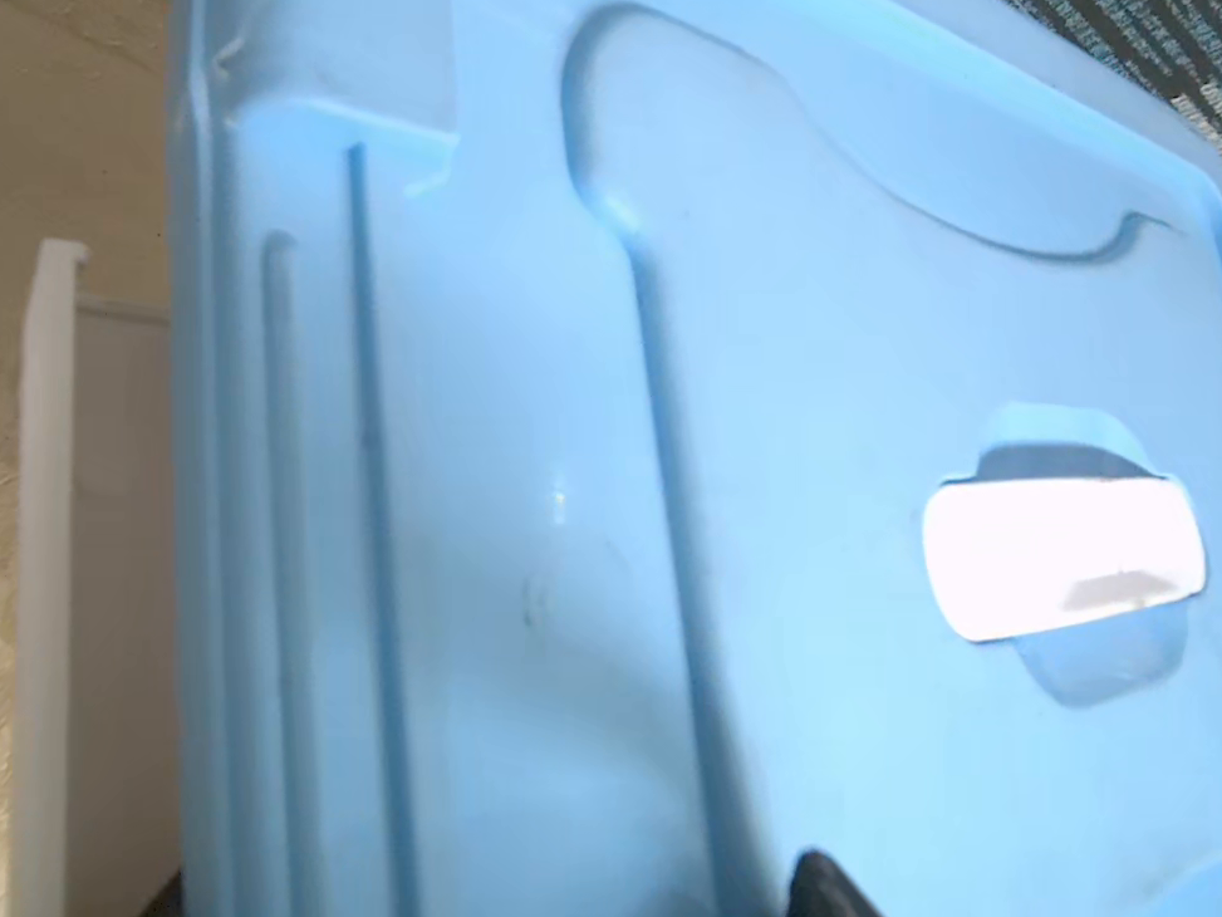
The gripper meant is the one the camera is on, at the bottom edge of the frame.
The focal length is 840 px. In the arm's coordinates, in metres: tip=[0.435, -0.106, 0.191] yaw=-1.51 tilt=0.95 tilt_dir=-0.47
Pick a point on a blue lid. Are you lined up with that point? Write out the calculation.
Blue lid: pixel (678, 244)
Going straight down, the gripper lands at: (509, 907)
Error right in the picture ≈ 0.020 m
Error up in the picture ≈ 0.078 m
Picture right, in the arm's axes = (cos(yaw), sin(yaw)) = (cos(-1.51), sin(-1.51)) = (0.061, -0.998)
Picture up, in the arm's axes = (-sin(yaw), cos(yaw)) = (0.998, 0.061)
Move = error right * picture right + error up * picture up = 0.020 * (0.061, -0.998) + 0.078 * (0.998, 0.061) = (0.079, -0.015) m
Target = tip + move = (0.435, -0.106) + (0.079, -0.015) = (0.514, -0.121) m
Distance to move = sqrt(0.079^2 + (-0.015)^2) = 0.080 m
Lined up (within 0.02 m)? 0.080 >= 0.02, so no
